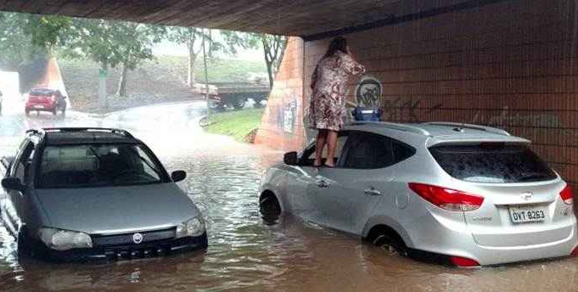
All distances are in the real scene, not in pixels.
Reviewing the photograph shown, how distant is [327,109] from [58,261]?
12.3 ft

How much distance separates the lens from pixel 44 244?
18.5 ft

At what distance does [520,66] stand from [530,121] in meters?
0.95

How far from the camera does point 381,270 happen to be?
5.91 meters

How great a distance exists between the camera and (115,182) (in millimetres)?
6856

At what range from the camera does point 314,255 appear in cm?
657

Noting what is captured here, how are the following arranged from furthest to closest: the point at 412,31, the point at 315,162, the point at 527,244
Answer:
1. the point at 412,31
2. the point at 315,162
3. the point at 527,244

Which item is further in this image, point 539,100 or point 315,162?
point 539,100

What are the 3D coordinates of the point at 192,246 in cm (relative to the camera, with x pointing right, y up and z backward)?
(-96, -100, -617)

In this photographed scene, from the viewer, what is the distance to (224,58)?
7522 cm

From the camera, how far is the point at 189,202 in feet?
21.4

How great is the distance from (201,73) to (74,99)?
60.6ft

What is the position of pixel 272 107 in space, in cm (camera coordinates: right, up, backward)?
(-61, 139, -2240)

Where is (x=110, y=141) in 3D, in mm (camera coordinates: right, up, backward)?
(-2109, 55, -7370)

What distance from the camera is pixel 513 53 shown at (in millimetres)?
10610

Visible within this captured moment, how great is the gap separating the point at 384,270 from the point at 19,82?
5497cm

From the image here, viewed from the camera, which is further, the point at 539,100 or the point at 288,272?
the point at 539,100

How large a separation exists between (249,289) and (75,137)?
311cm

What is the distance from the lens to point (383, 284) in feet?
18.1

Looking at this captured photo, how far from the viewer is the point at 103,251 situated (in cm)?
564

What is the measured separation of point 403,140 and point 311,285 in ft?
5.66

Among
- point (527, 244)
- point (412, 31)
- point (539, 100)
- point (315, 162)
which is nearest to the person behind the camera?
point (527, 244)

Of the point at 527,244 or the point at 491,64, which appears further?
the point at 491,64
